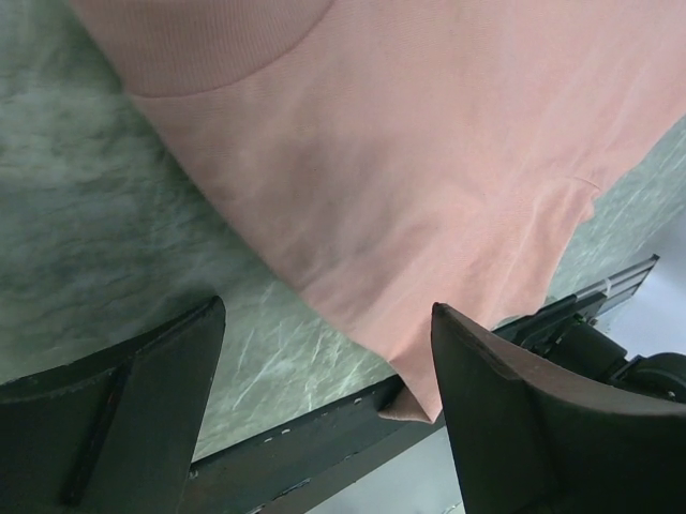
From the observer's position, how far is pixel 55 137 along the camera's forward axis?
9.3cm

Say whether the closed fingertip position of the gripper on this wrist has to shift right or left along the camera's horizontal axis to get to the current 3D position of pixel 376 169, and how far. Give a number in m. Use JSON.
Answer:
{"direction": "right", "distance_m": 0.019}

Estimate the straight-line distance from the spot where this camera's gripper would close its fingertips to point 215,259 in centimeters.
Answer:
4.1

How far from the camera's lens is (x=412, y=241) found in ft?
0.64

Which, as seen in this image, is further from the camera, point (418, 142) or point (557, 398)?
point (418, 142)

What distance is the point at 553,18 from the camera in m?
0.17

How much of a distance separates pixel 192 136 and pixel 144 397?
0.218ft

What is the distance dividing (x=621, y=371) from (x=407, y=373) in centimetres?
27.4

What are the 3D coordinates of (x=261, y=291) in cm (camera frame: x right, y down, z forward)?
(-3.1, 1.2, 16.0)

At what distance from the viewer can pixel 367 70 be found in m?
0.13

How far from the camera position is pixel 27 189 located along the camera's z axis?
96 millimetres

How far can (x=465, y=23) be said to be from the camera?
5.64 inches

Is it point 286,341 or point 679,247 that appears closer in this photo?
point 286,341

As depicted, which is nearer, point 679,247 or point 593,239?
point 593,239

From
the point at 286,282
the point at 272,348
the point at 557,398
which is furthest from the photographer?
the point at 272,348

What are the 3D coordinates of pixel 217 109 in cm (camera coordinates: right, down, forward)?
(-3.3, -4.0, 11.1)

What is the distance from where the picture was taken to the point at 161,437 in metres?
0.10

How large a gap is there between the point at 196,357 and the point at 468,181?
14.3 cm

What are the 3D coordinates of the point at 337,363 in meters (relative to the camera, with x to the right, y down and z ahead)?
(-0.002, 0.056, 0.225)

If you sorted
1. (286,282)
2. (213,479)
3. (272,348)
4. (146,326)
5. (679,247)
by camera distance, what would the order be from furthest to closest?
1. (679,247)
2. (213,479)
3. (272,348)
4. (286,282)
5. (146,326)

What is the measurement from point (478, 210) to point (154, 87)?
0.552 ft

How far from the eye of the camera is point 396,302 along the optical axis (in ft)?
0.72

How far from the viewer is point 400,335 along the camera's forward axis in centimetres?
24.7

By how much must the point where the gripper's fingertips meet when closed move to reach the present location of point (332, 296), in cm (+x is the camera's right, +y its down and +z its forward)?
(0.2, -0.2, 3.3)

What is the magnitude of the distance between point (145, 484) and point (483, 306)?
9.63 inches

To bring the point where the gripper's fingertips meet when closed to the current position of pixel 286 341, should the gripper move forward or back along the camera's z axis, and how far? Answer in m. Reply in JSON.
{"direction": "forward", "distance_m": 0.038}

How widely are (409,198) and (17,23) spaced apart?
0.441 feet
